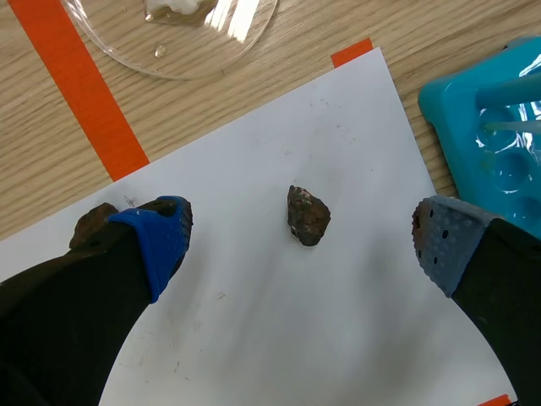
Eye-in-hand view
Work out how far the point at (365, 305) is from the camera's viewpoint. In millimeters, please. 173 millimeters
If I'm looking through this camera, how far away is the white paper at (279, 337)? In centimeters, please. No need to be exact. 18 centimeters
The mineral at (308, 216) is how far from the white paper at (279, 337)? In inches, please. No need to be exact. 3 inches
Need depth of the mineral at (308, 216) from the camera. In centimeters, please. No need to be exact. 14 centimeters
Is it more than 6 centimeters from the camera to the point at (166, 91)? yep
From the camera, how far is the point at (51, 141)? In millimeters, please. 152 millimeters
